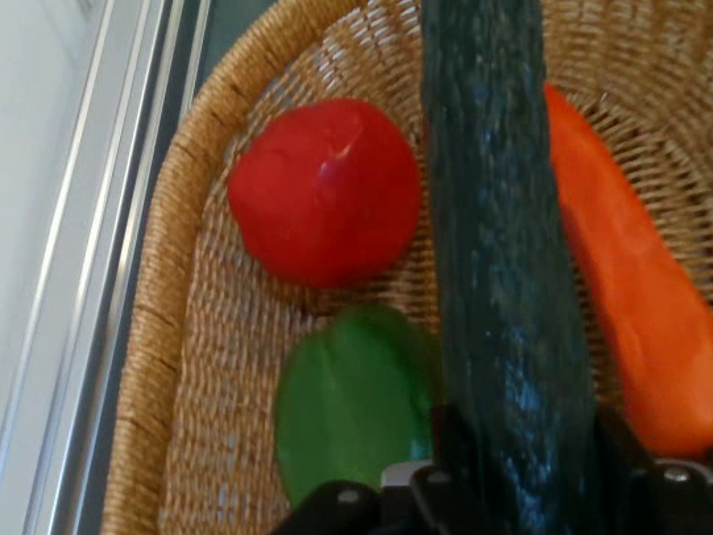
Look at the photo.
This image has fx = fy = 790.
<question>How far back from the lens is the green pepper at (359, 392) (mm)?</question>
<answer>~267 millimeters</answer>
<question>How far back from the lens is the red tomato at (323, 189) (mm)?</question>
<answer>~300 millimeters</answer>
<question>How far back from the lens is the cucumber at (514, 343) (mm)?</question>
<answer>~165 millimeters</answer>
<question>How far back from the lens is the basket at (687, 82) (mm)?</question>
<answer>~319 millimeters</answer>
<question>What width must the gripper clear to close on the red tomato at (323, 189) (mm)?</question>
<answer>~76 millimeters</answer>
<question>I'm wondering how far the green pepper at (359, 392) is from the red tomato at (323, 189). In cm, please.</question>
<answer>~8.2 centimeters</answer>
